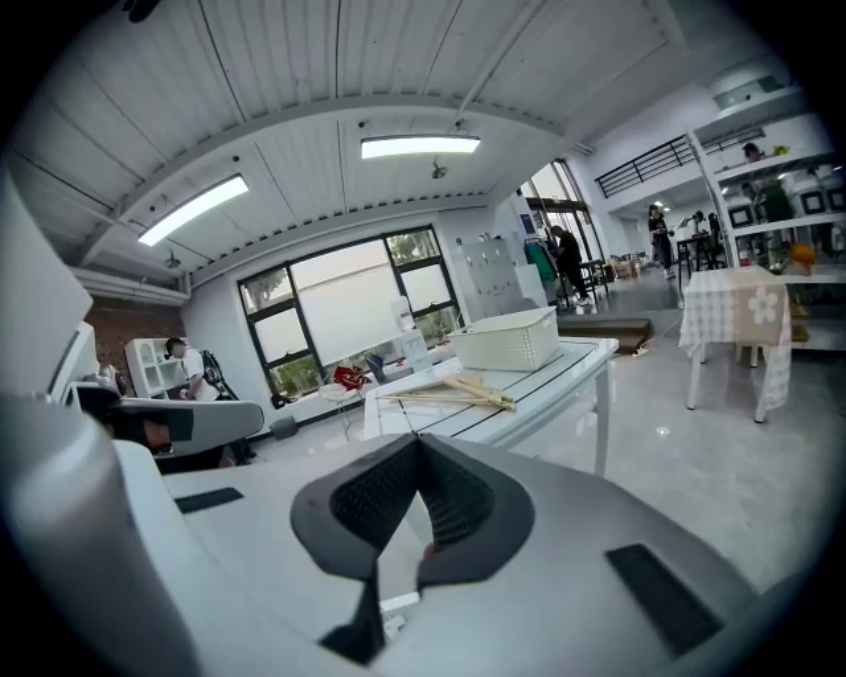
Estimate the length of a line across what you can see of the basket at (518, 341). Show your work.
Actual span: about 36.8 cm
Opposite edges: (456, 354), (557, 335)
Span in pixels = sqrt((557 - 456)^2 + (354 - 335)^2) = 103 px
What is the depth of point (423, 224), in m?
3.407
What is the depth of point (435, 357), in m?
3.067
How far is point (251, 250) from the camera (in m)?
2.379
